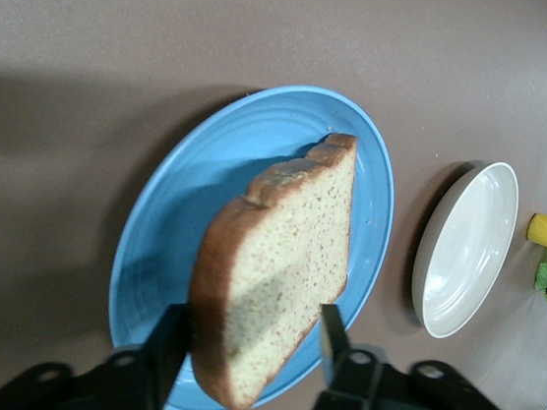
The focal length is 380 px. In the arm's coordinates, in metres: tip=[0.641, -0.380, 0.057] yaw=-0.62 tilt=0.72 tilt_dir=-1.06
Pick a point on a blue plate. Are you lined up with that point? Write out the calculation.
Blue plate: at (186, 204)
Spot straight below the gripper: (253, 322)
Offset right in the picture ≈ -0.002 m
Offset up in the picture ≈ 0.038 m
Picture right, in the arm's axes = (cos(yaw), sin(yaw)) = (cos(-0.62), sin(-0.62)) = (0.814, -0.581)
Picture up, in the arm's axes = (-sin(yaw), cos(yaw)) = (0.581, 0.814)
Move = offset right × picture right + offset up × picture up = -0.002 × (0.814, -0.581) + 0.038 × (0.581, 0.814) = (0.020, 0.032) m
New position = tip + move = (0.641, -0.380) + (0.020, 0.032) = (0.661, -0.348) m
Distance to move = √(0.020² + 0.032²) = 0.038 m
Lined up (within 0.02 m)? 0.038 ≥ 0.02, so no
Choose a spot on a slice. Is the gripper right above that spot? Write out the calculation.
Slice: at (284, 252)
Spot straight below the gripper: (253, 322)
Offset right in the picture ≈ 0.024 m
Offset up in the picture ≈ 0.021 m
Picture right, in the arm's axes = (cos(yaw), sin(yaw)) = (cos(-0.62), sin(-0.62)) = (0.814, -0.581)
Picture up, in the arm's axes = (-sin(yaw), cos(yaw)) = (0.581, 0.814)
Move = offset right × picture right + offset up × picture up = 0.024 × (0.814, -0.581) + 0.021 × (0.581, 0.814) = (0.032, 0.003) m
New position = tip + move = (0.641, -0.380) + (0.032, 0.003) = (0.673, -0.377) m
Distance to move = √(0.032² + 0.003²) = 0.032 m
Lined up (within 0.02 m)? 0.032 ≥ 0.02, so no
